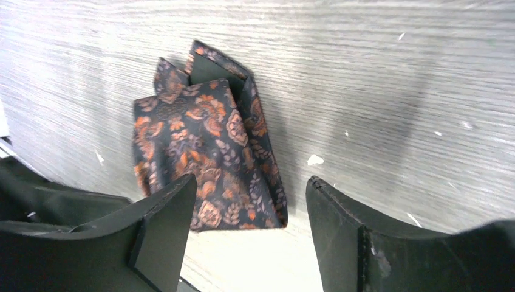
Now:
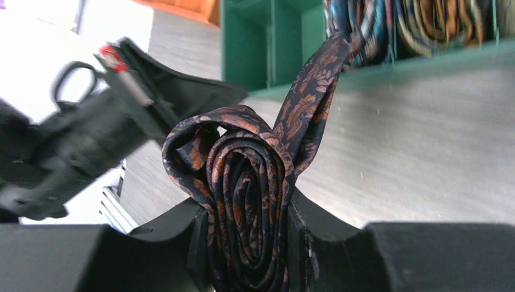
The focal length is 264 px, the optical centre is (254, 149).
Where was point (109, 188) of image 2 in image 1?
[2, 140]
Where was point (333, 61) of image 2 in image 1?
moved
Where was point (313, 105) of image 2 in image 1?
moved
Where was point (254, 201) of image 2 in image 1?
moved
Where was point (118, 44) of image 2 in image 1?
out of view
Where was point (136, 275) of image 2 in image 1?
on the gripper
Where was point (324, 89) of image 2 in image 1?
moved
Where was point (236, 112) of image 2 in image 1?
moved
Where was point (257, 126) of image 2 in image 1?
moved
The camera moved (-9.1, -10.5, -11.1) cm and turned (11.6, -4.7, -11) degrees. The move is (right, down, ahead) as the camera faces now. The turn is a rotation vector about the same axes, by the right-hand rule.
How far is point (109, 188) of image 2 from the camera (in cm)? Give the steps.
Same point in image 1: (2, 140)
Lens distortion: small
With the camera's turn undone = (2, 140) rotated by (-11.6, 4.7, 11) degrees = (42, 149)
Disparity in x = 42 - 109 = -67 px
Pixels from centre = 42 - 254 = -212 px
Depth = (focal length * move right - pixels from centre * move ahead) / disparity = (264 * (-9.1) - (-212) * (-11.1)) / (-67) = (-2402.4 - 2353.2) / (-67) = -4755.6 / (-67) = 71.0 cm
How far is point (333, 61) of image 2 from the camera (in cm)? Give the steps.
Same point in image 1: it moved, so can't triangulate
Estimated depth: about 12.3 cm
